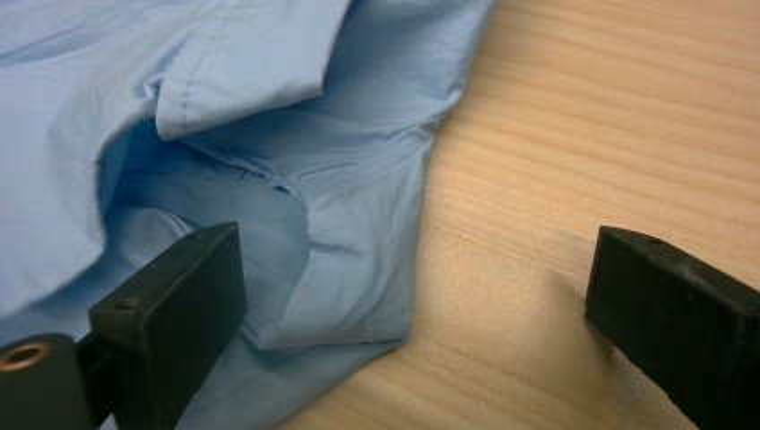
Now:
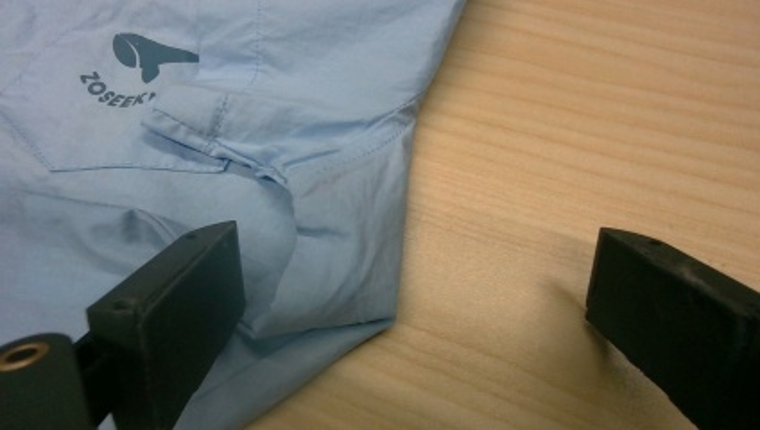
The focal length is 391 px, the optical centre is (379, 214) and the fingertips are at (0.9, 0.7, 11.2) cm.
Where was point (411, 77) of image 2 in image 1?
[437, 88]
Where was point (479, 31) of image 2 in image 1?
[507, 37]
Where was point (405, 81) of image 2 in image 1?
[431, 92]
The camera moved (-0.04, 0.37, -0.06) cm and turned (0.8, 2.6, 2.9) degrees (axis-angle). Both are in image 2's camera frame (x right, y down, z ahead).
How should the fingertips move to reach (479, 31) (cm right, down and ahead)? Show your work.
Match in image 1: (507, 37)
Lens distortion: small
Without the rotation = (507, 37) rotated by (-0.8, -2.6, -2.9) degrees = (478, 40)
Disparity in y = 40 - 31 = 9 px, too small to triangulate
Depth ~ 15.3 cm
Right of the camera = (x - centre x) * depth / focal length = (479 - 379) * 15.3 / 391 = 3.9 cm
Down from the camera = (y - centre y) * depth / focal length = (31 - 214) * 15.3 / 391 = -7.2 cm
Offset = (right, down, depth) - fingertips = (3.9, -7.2, 15.3) - (0.9, 0.7, 11.2) = (3.0, -7.9, 4.1) cm
Between the fingers? no
